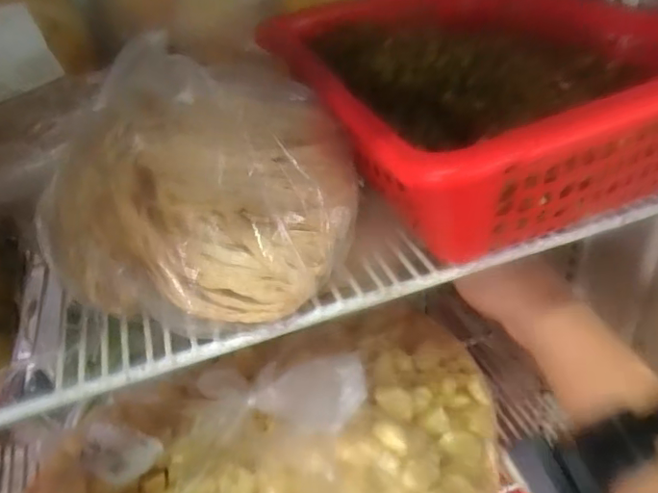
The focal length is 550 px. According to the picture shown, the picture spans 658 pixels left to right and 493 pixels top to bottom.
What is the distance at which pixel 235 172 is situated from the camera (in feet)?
0.797

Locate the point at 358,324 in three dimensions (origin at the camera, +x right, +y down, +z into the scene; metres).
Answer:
(0.022, 0.059, 0.420)

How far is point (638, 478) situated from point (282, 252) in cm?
21.8

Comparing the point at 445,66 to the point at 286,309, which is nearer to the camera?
the point at 286,309

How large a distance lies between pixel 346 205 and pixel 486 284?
13.6 cm

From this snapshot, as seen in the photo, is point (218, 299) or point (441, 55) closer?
point (218, 299)

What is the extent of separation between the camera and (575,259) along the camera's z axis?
439 mm

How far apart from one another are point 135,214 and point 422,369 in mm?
242

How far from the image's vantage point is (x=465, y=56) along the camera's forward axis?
0.994 ft

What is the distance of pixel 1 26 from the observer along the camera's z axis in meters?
0.424

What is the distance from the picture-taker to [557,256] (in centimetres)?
45.1

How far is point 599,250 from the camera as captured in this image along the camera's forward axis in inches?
16.19

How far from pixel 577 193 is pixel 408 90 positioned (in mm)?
98

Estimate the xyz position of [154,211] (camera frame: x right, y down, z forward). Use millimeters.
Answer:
(-77, -15, 244)

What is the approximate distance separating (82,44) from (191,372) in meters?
0.301

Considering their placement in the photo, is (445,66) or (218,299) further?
(445,66)

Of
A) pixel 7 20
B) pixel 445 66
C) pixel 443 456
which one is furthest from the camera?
pixel 7 20

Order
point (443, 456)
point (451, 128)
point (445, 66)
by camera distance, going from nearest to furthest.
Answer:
point (451, 128) < point (445, 66) < point (443, 456)

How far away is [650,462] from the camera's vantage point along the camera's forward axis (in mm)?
280

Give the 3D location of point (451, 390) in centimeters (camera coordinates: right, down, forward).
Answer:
(8.6, 10.0, 38.7)

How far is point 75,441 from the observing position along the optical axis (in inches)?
15.34

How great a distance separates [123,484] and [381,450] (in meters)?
0.163

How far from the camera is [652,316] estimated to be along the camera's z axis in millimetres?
380
